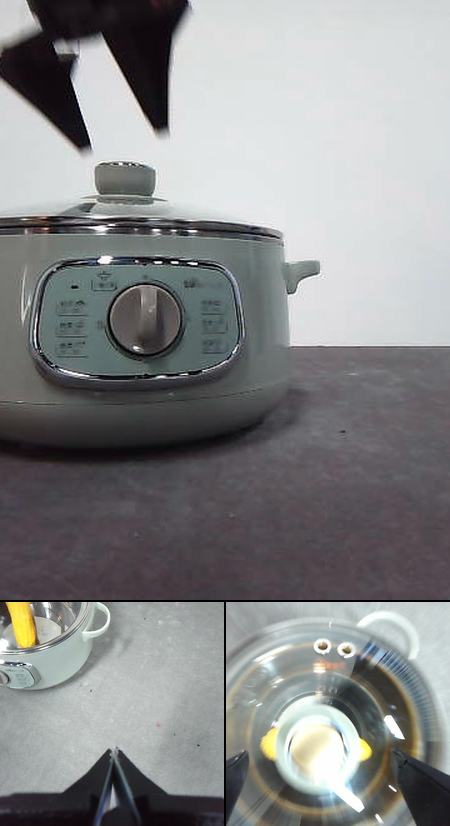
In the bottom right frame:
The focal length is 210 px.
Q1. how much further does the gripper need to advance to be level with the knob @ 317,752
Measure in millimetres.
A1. 19 mm.

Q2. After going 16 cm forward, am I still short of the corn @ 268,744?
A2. No.

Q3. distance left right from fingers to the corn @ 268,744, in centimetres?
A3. Left: 6.4 cm.

